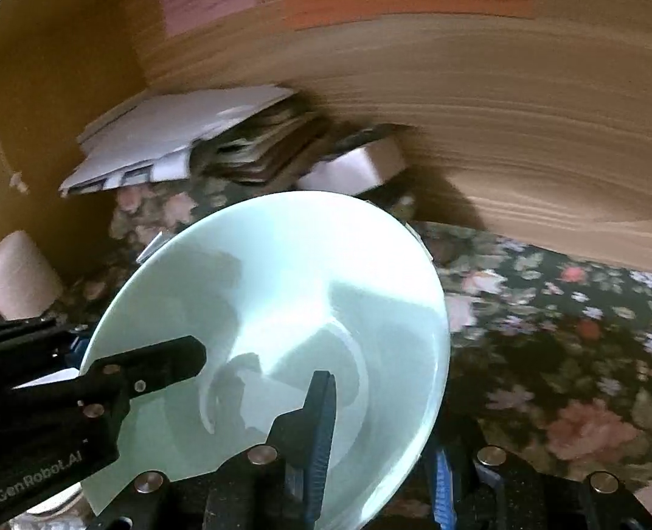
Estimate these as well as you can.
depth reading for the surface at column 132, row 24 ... 376 mm
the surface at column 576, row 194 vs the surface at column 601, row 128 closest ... the surface at column 601, row 128
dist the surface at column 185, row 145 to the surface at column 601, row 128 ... 318 mm
